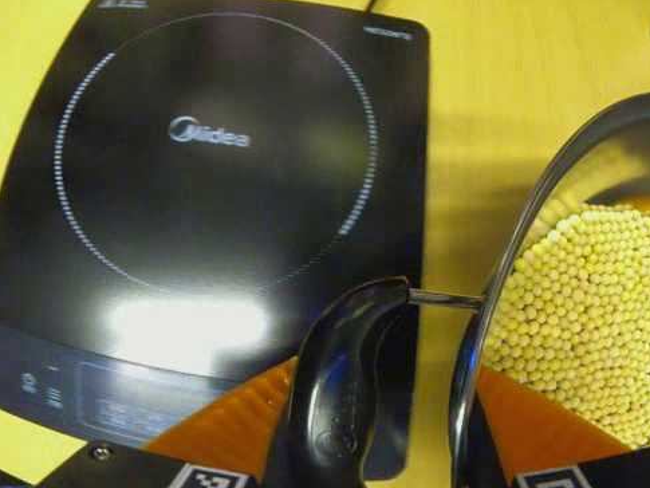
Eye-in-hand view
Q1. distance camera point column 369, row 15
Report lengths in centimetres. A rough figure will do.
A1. 26 centimeters

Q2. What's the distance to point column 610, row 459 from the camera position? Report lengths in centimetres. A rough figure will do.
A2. 6 centimeters

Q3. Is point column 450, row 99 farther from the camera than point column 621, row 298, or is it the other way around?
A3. point column 450, row 99

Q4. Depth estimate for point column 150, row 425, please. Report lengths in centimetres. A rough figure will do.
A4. 20 centimeters

